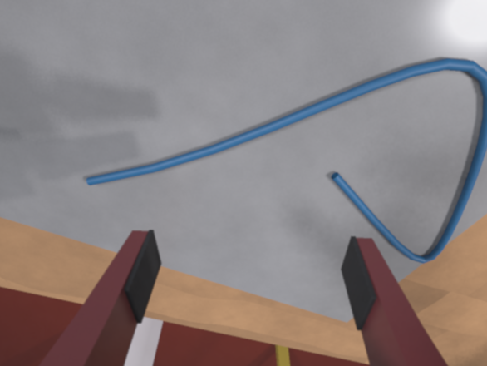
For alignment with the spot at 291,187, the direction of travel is right.
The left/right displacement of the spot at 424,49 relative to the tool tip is nine centimetres right.
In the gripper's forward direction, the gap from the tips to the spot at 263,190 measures twelve centimetres.
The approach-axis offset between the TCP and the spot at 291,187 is twelve centimetres.
